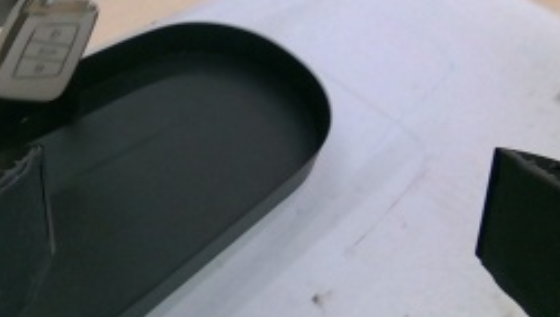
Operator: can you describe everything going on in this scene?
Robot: a black tray with a rounded end sits on a pale, slightly marked surface. a grey key fob with buttons is at the top left, near the tray's edge. dark gripper fingers poke in from the left and right sides.
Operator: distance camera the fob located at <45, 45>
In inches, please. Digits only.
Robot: 8.6
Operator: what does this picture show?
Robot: it's a close-up of a black round-ended tray on a whitish surface, with a grey key fob in the upper left corner and gripper fingers at the sides.
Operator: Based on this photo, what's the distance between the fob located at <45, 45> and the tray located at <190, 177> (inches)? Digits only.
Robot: 4.8
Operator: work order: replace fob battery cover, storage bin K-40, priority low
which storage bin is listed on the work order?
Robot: bin K-40
